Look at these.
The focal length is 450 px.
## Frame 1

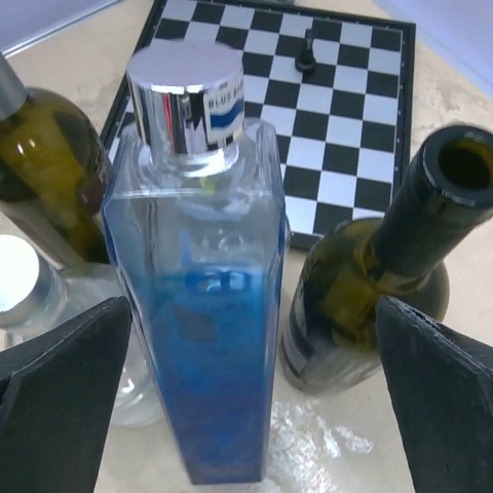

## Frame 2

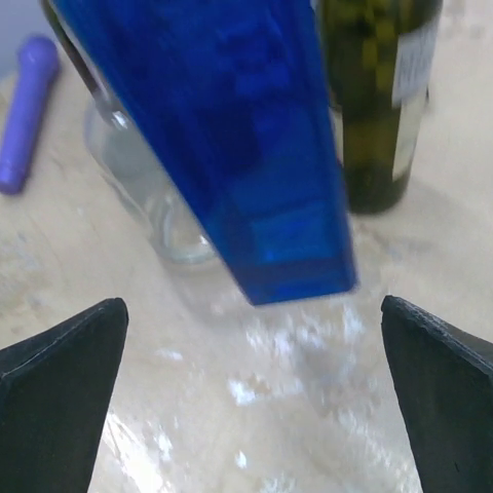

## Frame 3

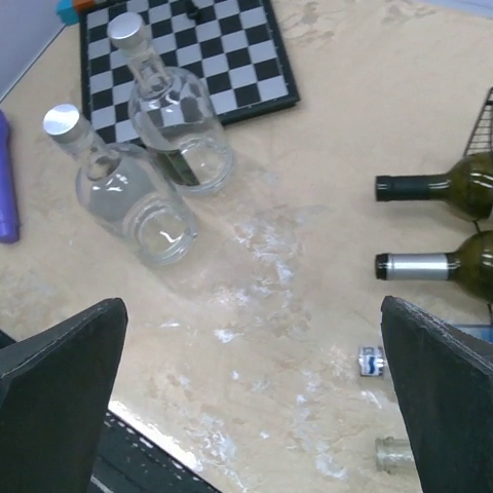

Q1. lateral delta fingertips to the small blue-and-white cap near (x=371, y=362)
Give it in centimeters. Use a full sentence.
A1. In the left-right direction, the small blue-and-white cap near (x=371, y=362) is displaced from the claw by 11.1 cm to the right.

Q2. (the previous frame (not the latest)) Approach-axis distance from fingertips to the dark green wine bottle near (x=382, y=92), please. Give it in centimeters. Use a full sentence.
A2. The forward distance from the fingertips along the tool axis to the dark green wine bottle near (x=382, y=92) is 18.2 cm.

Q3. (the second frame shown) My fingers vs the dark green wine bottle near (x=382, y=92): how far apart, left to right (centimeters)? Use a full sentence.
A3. Taken left-right from the claw, the dark green wine bottle near (x=382, y=92) is located 8.3 cm to the right.

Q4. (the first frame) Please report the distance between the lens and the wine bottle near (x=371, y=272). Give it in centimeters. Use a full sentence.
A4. The wine bottle near (x=371, y=272) sits 19.2 cm from the camera.

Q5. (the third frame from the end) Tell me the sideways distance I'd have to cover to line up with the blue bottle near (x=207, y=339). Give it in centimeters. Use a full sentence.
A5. With respect to the gripper tips, the lateral displacement of the blue bottle near (x=207, y=339) is 1.7 cm to the left.

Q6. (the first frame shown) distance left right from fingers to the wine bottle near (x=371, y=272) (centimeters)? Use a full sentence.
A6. With respect to the gripper tips, the lateral displacement of the wine bottle near (x=371, y=272) is 5.2 cm to the right.

